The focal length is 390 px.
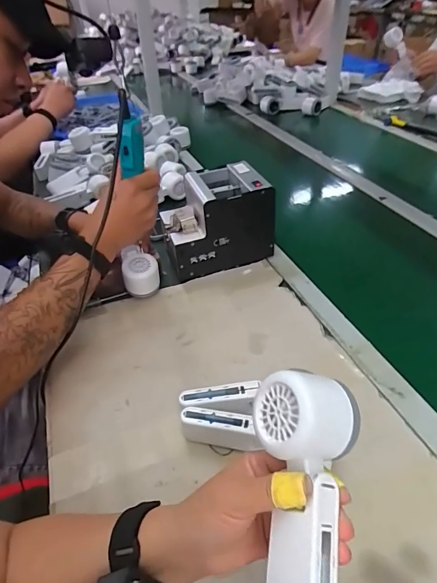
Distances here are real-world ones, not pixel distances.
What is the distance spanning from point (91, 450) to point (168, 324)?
0.22m

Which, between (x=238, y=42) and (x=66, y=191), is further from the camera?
(x=238, y=42)

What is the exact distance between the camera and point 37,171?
1002 millimetres

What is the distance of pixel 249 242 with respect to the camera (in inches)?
27.08

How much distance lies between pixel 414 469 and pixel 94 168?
89.4 centimetres

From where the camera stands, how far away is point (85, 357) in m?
0.57

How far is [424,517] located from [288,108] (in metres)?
1.37

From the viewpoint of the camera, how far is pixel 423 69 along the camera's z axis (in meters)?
1.43

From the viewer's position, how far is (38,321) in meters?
0.47

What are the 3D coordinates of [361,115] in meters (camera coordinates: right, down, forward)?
(0.478, -0.589, 1.304)

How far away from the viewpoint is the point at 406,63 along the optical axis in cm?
142.3

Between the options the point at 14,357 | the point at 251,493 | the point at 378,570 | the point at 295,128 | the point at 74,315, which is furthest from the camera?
the point at 295,128

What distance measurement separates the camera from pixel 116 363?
556 millimetres

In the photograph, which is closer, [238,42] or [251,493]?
[251,493]

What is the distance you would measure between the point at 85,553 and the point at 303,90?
1.52m

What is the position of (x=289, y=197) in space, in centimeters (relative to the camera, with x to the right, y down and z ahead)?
(36.0, -47.5, 196.8)

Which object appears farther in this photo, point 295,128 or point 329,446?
point 295,128

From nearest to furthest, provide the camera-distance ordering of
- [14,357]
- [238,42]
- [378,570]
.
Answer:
[378,570] → [14,357] → [238,42]

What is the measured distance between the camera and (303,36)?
1.99 meters

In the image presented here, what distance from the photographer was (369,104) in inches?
56.31

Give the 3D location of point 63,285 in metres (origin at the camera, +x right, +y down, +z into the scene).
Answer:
(-0.201, -0.007, 0.507)

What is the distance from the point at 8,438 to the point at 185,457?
351 millimetres

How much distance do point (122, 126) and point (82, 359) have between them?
1.075ft
